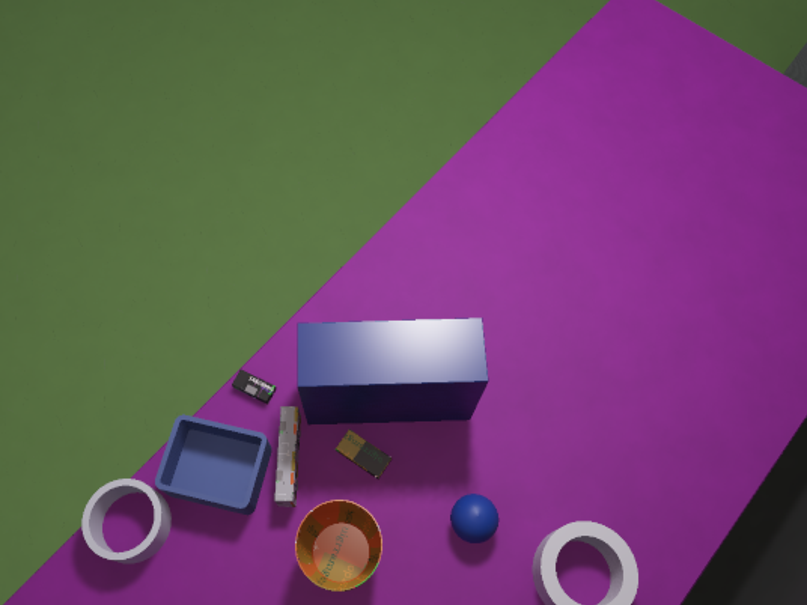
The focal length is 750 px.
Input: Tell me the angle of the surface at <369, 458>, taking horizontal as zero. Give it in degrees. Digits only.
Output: 1
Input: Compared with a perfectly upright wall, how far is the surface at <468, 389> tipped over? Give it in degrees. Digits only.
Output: 1
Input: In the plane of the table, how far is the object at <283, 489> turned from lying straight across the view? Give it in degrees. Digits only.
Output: 90
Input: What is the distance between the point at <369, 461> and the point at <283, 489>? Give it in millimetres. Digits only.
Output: 115
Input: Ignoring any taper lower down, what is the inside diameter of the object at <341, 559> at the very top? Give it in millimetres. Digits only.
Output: 93
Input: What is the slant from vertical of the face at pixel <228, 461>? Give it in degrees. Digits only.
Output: 90
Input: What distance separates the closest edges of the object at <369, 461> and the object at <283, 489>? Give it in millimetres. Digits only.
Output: 46
